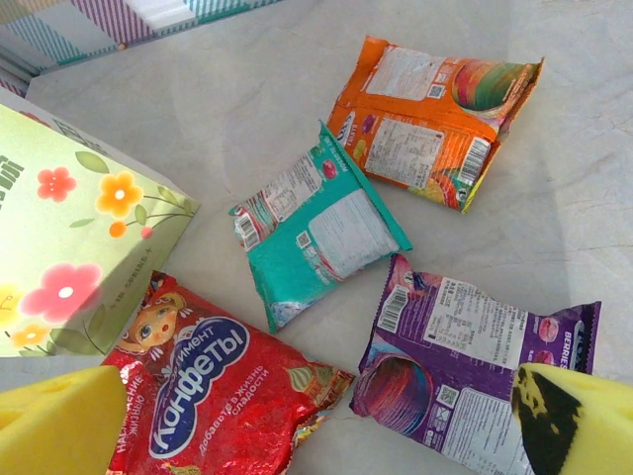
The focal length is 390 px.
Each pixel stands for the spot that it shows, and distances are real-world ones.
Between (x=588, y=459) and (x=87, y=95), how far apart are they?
74.1 centimetres

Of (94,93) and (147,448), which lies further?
(94,93)

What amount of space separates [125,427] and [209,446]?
3.99 inches

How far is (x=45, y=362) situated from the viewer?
48.3 cm

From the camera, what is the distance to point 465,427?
0.246 metres

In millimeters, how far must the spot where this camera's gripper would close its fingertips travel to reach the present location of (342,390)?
237

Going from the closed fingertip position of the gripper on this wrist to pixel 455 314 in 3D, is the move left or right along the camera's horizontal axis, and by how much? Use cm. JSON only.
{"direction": "right", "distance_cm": 9.8}

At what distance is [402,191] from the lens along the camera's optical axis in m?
0.348

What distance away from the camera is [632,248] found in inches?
10.42

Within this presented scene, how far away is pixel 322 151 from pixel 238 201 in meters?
0.132

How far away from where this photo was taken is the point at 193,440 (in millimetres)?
294

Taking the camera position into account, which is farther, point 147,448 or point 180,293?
point 180,293

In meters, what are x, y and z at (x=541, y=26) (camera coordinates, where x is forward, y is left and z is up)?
(0.335, -0.200, 0.185)

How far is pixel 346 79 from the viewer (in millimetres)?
408

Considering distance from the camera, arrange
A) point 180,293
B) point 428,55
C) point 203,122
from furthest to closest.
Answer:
point 203,122 → point 180,293 → point 428,55

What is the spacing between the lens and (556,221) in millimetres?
289

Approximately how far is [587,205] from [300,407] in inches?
10.31

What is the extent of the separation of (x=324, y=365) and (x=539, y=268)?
0.181 metres

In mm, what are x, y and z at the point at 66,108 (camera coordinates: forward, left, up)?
(637, 406, 216)

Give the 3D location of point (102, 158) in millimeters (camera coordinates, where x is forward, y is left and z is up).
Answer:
(323, 175, 67)

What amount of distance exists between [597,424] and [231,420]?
0.883 ft

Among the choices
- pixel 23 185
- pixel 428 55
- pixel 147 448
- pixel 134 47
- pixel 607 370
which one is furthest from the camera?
pixel 134 47

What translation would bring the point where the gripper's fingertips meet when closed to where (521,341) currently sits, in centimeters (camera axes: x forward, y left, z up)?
(15.1, -13.1, -3.0)

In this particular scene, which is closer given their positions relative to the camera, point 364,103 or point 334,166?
point 334,166

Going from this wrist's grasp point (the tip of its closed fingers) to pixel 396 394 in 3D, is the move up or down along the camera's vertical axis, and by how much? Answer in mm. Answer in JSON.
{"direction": "down", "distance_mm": 74}

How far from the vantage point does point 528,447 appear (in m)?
0.088

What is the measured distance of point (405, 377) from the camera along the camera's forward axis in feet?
0.899
